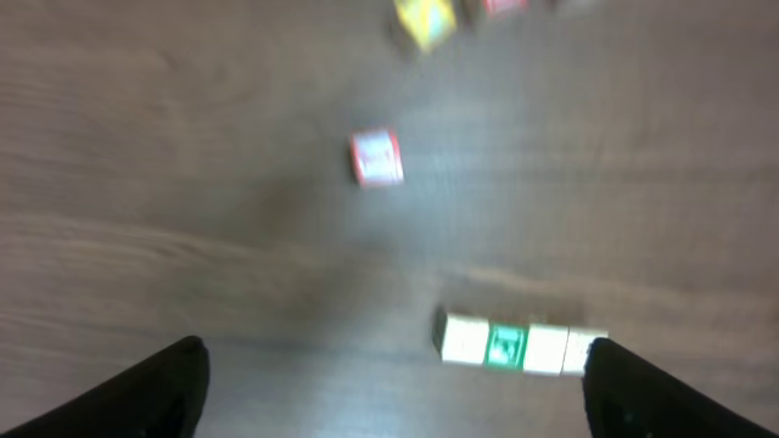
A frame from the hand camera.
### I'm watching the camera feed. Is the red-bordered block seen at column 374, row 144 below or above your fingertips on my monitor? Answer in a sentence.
In the picture, the red-bordered block seen at column 374, row 144 is above the fingertips.

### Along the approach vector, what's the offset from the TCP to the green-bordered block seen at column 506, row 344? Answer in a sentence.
In the gripper's forward direction, the gap from the tips to the green-bordered block seen at column 506, row 344 measures 5.6 inches.

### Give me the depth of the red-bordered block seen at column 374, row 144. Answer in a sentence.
The camera sees the red-bordered block seen at column 374, row 144 at a depth of 10.2 inches.

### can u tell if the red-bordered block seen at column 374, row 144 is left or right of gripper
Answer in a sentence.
The red-bordered block seen at column 374, row 144 is positioned to the gripper's left.

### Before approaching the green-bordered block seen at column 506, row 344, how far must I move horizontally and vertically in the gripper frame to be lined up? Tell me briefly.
You'd move 3.3 inches right and 5.1 inches down.

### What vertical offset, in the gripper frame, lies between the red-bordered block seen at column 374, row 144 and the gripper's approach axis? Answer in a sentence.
In the tool frame, the up-or-down offset from the tool line to the red-bordered block seen at column 374, row 144 is 0.1 inches up.

